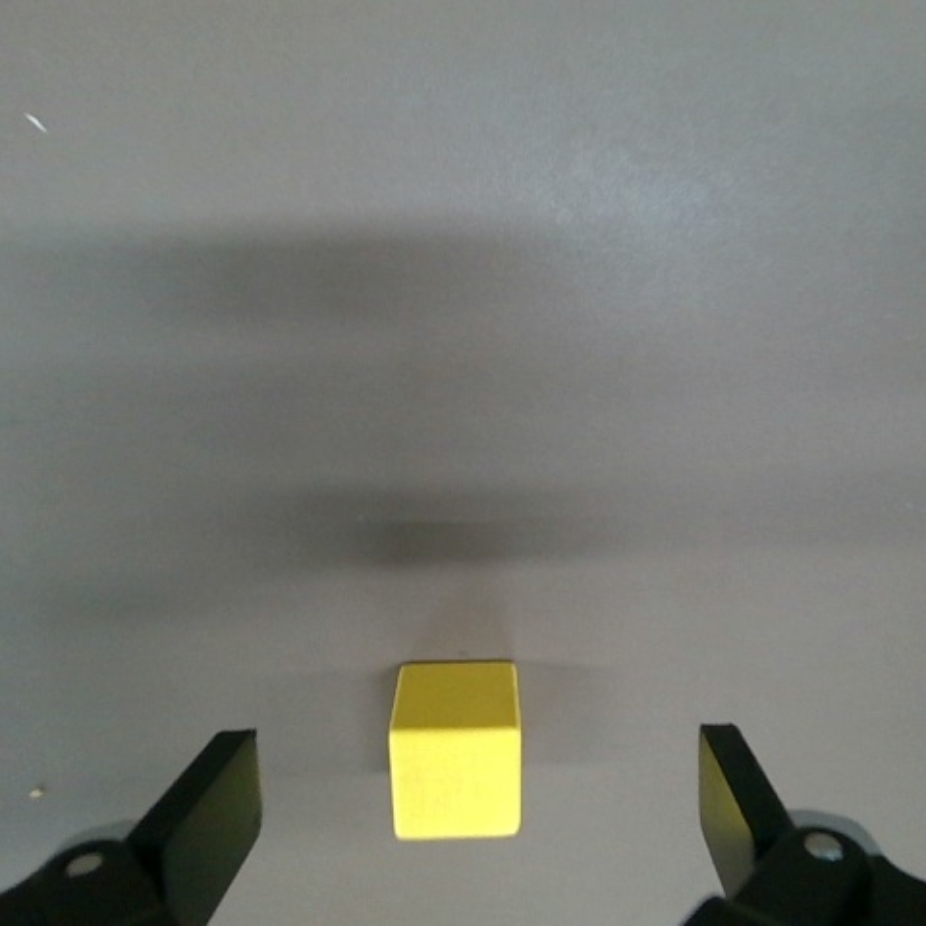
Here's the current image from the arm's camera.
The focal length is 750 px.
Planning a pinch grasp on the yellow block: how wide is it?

About 4.8 centimeters across.

